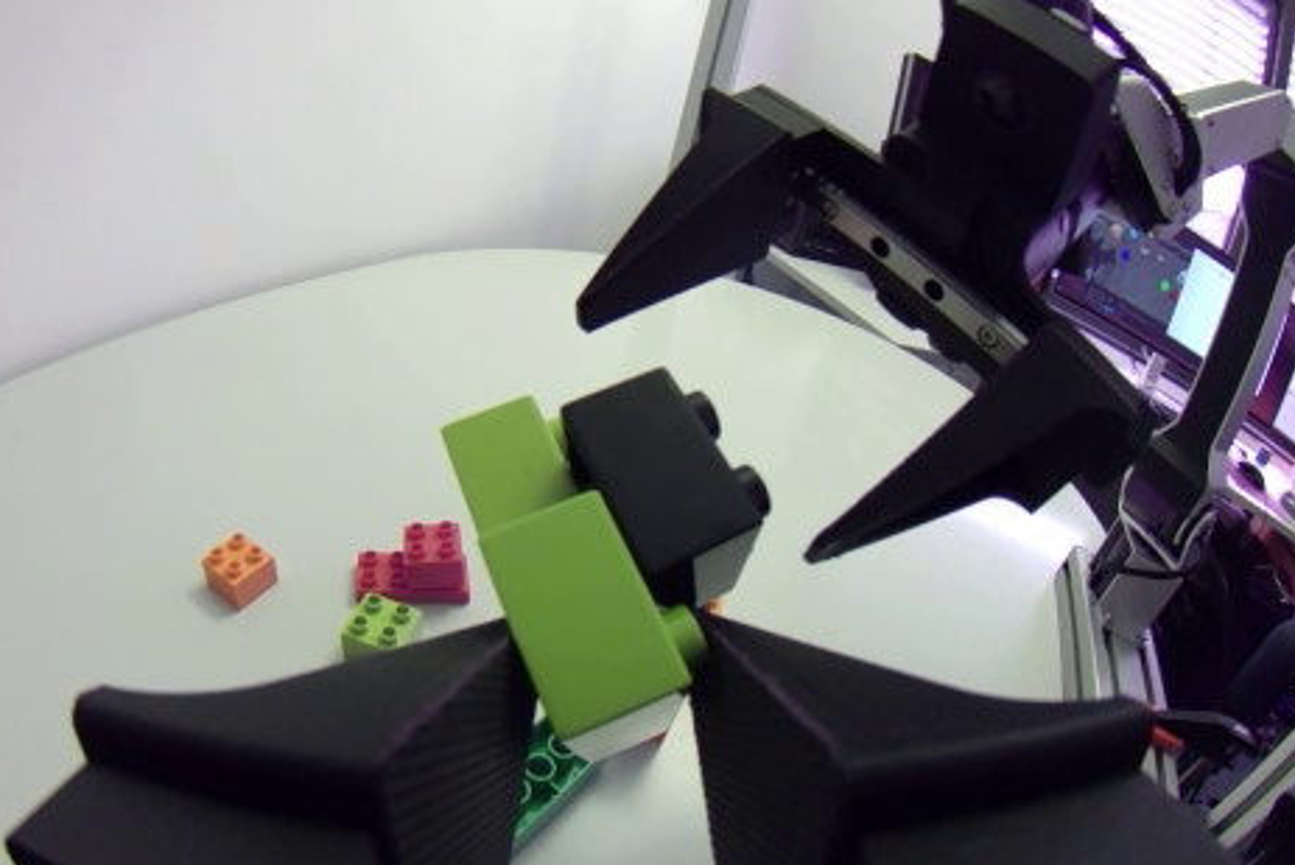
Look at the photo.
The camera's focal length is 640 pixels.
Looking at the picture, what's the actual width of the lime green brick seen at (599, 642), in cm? 1.9 centimetres.
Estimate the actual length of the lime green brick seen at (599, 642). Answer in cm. 3.2 centimetres.
